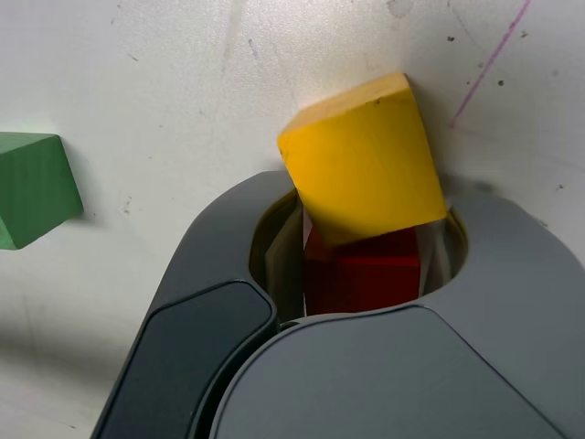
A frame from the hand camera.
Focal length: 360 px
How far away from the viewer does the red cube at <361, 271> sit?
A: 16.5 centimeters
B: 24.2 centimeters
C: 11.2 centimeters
C

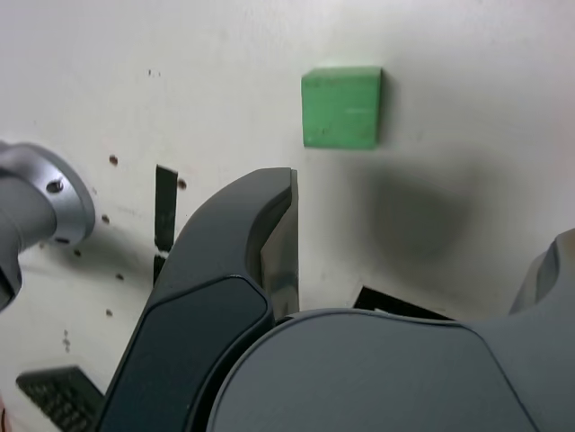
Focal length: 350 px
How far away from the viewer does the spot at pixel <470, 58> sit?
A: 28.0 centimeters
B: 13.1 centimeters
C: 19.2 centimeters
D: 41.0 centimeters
C

